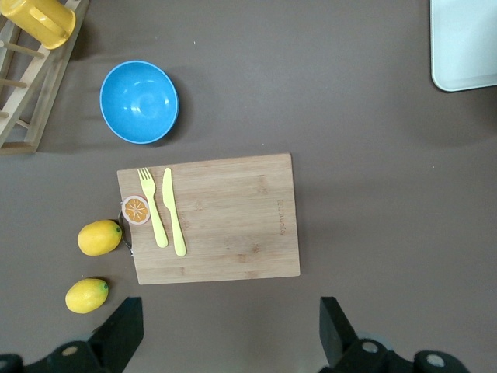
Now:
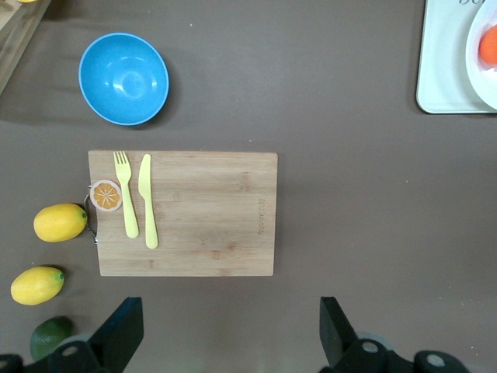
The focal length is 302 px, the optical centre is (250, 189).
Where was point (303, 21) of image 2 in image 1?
[300, 20]
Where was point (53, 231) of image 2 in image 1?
[93, 245]
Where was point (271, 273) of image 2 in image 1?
[298, 274]
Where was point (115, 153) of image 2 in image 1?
[139, 170]
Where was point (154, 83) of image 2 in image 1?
[166, 101]
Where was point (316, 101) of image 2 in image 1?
[324, 96]
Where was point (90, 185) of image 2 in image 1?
[121, 201]
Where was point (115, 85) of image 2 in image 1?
[133, 109]
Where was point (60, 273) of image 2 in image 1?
[104, 283]
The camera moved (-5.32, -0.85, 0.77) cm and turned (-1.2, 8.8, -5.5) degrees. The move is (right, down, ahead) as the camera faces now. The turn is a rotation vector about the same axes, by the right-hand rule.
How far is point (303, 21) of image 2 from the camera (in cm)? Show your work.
Same point in image 1: (300, 20)
Lens distortion: small
Corrected for the turn = (300, 20) rotated by (1.2, -8.8, 5.5) degrees = (270, 18)
Disparity in x = 270 - 303 = -33 px
Pixels from centre = 270 - 250 = 20 px
Depth = (focal length · move right - pixels from centre · move ahead) / disparity = (302 · (-5.32) - 20 · 0.77) / (-33) = (-1606.64 - 15.4) / (-33) = -1622.04 / (-33) = 49.2 cm
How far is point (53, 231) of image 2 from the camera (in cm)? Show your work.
Same point in image 1: (93, 245)
Lens distortion: small
Corrected for the turn = (93, 245) rotated by (1.2, -8.8, 5.5) degrees = (24, 225)
Disparity in x = 24 - 53 = -29 px
Pixels from centre = 24 - 250 = -226 px
Depth = (focal length · move right - pixels from centre · move ahead) / disparity = (302 · (-5.32) - (-226) · 0.77) / (-29) = (-1606.64 - (-174.02)) / (-29) = -1432.62 / (-29) = 49.4 cm
